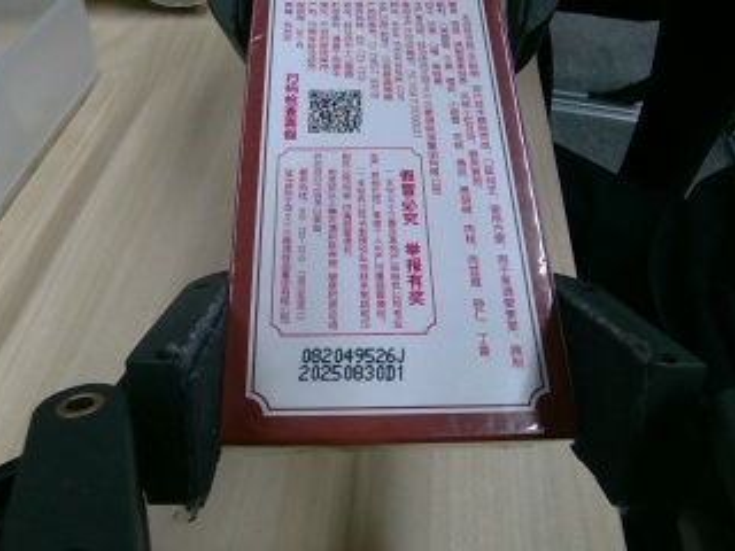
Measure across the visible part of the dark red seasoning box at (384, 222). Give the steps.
True span ≈ 5.5 cm
Endpoints: (237, 222), (538, 222)
Span in pixels = 538 − 237 = 301 px
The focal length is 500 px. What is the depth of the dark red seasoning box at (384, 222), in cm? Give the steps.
Distance = focal length × true span ÷ span in pixels = 500 × 5.5 ÷ 301 = 9.1 cm
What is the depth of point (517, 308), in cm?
8.6
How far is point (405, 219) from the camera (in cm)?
9.2
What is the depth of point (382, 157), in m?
0.096
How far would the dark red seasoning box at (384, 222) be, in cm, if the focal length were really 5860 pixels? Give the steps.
Distance = focal length × true span ÷ span in pixels = 5860 × 5.5 ÷ 301 = 107.1 cm
